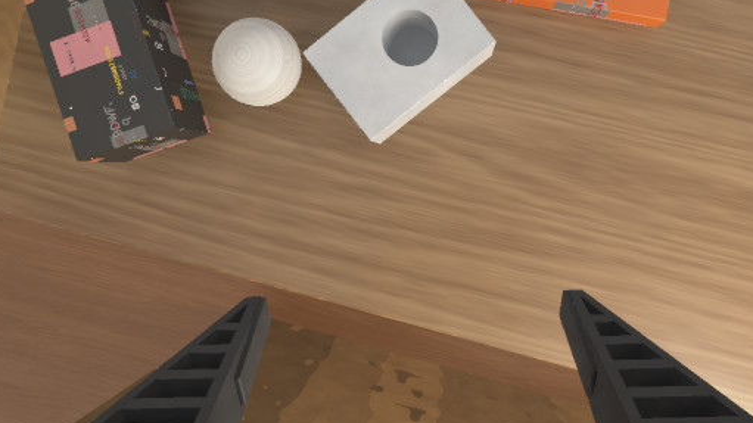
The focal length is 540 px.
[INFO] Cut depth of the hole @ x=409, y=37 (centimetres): 4.4 centimetres
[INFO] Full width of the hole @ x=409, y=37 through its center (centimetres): 4.0 centimetres
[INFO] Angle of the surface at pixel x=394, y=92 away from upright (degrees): 90°
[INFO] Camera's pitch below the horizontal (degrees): 80°
